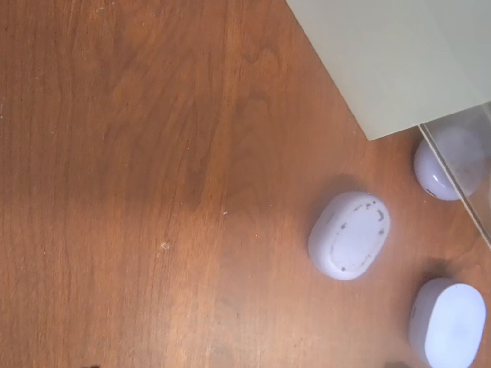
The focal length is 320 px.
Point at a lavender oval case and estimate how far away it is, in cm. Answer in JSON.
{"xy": [348, 237], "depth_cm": 20.2}
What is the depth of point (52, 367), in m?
0.208
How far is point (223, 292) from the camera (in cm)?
22.1
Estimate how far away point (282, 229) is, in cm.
22.6
